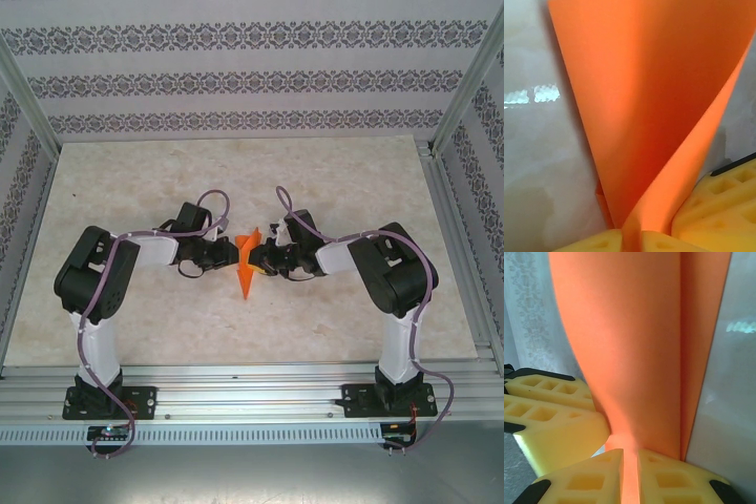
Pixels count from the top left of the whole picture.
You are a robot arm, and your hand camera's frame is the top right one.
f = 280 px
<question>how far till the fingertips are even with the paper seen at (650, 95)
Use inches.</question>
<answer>Still 1 in.</answer>
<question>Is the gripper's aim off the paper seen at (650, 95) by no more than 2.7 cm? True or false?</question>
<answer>false</answer>
